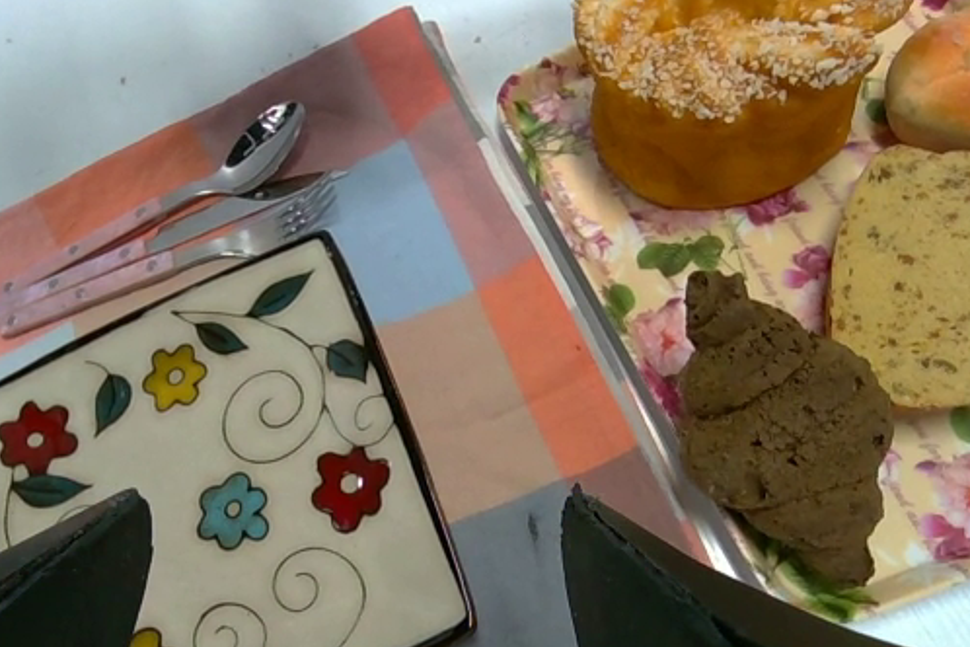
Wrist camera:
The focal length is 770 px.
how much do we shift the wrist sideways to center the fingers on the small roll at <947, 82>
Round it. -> Close to 23 cm right.
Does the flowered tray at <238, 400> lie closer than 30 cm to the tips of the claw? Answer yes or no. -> yes
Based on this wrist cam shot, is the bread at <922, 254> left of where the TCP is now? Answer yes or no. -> no
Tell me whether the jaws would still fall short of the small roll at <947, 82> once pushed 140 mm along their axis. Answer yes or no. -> yes
